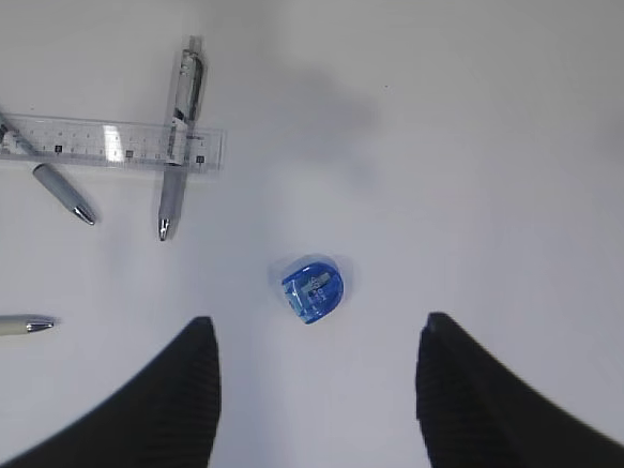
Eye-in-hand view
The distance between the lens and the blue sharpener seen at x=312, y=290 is 364 mm.
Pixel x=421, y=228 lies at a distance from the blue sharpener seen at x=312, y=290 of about 92 mm.
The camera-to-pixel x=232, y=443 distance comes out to 379 mm.
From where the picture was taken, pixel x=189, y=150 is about 377 mm away.
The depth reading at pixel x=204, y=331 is 108 mm.
